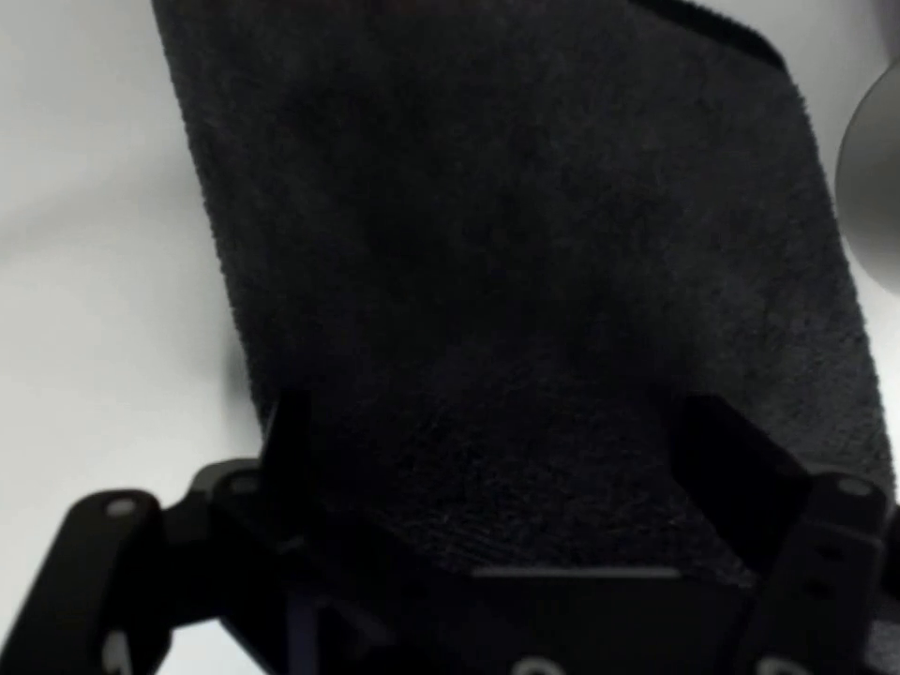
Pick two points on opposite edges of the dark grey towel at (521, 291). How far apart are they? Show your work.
Actual size ≈ 15.1 cm
Edge pixels: (229, 291), (853, 291)
Apparent size = 853 - 229 = 624 px
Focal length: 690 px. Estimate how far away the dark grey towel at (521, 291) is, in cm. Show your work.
Depth = focal length * actual size / apparent size = 690 * 15.1 / 624 = 16.7 cm
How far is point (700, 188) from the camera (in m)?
0.17
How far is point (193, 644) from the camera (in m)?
0.19
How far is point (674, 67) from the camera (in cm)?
16.3
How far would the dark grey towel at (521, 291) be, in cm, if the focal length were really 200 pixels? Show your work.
Depth = focal length * actual size / apparent size = 200 * 15.1 / 624 = 4.8 cm
